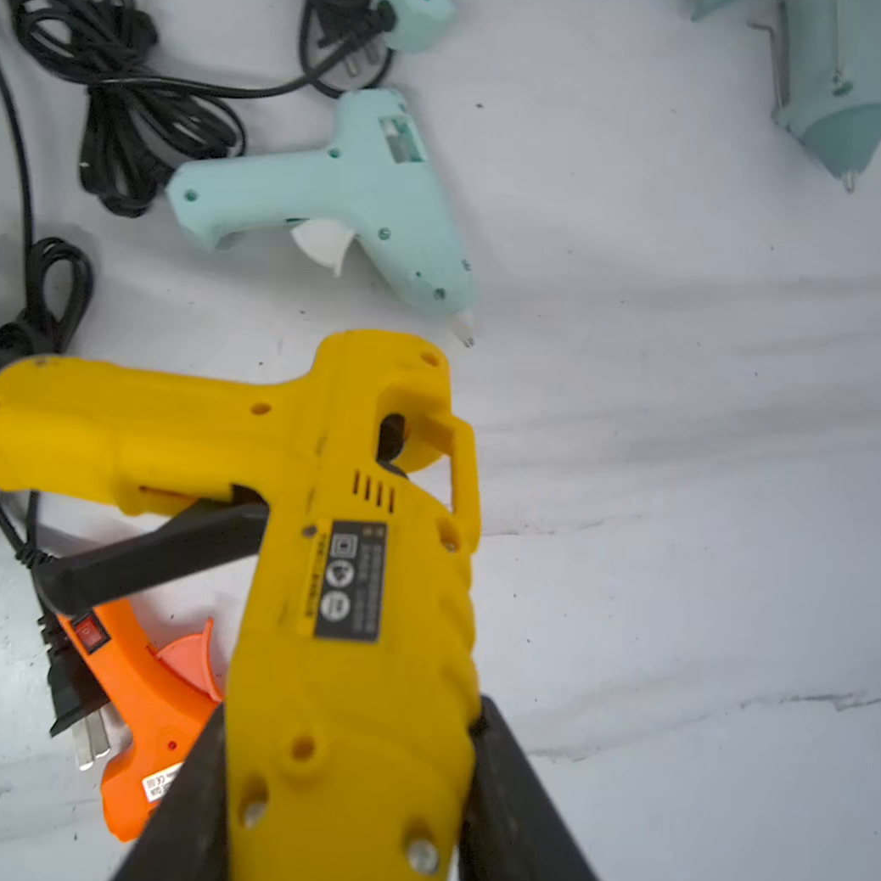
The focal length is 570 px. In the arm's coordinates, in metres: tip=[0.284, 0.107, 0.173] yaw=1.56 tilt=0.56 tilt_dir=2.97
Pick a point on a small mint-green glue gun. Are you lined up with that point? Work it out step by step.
Small mint-green glue gun: at (339, 193)
Going straight down, the gripper lands at: (361, 728)
Gap right in the image ≈ 0.002 m
Gap up in the image ≈ 0.142 m
Image right, in the arm's axes = (cos(yaw), sin(yaw)) = (cos(1.56), sin(1.56)) = (0.011, 1.000)
Image up, in the arm's axes = (-sin(yaw), cos(yaw)) = (-1.000, 0.011)
Move = gap right · image right + gap up · image up = 0.002 · (0.011, 1.000) + 0.142 · (-1.000, 0.011) = (-0.142, 0.004) m
Target = tip + move = (0.284, 0.107) + (-0.142, 0.004) = (0.142, 0.111) m
Distance to move = √((-0.142)² + 0.004²) = 0.142 m
Lined up (within 0.02 m)? 0.142 ≥ 0.02, so no
